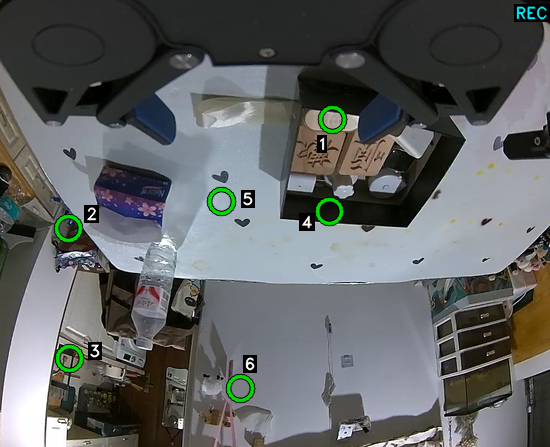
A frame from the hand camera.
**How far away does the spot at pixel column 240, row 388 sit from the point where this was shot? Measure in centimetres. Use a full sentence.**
The depth at the spot at pixel column 240, row 388 is 103.7 cm.

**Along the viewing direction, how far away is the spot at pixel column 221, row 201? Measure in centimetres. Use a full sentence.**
The camera is separated from the spot at pixel column 221, row 201 by 45.6 cm.

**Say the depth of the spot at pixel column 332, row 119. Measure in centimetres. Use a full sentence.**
The distance between the lens and the spot at pixel column 332, row 119 is 28.4 cm.

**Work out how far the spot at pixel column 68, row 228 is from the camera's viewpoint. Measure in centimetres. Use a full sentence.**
The image puts the spot at pixel column 68, row 228 at a depth of 155.6 cm.

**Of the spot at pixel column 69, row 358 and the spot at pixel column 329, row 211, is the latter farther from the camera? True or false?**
False

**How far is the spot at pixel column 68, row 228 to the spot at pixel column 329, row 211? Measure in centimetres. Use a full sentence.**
The direct distance between the spot at pixel column 68, row 228 and the spot at pixel column 329, row 211 works out to 187.5 cm.

